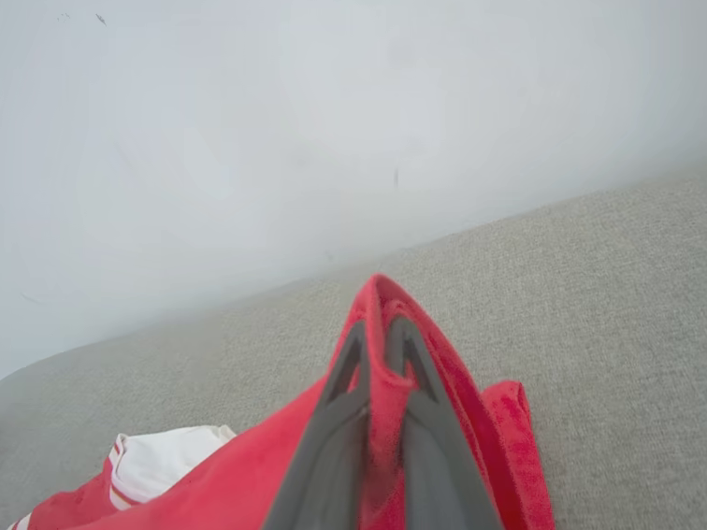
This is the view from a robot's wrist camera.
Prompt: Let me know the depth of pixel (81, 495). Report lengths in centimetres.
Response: 29.8 cm

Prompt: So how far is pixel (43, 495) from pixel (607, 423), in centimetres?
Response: 37.9 cm

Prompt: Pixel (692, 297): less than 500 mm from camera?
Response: Yes

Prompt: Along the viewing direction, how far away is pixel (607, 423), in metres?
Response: 0.181 m

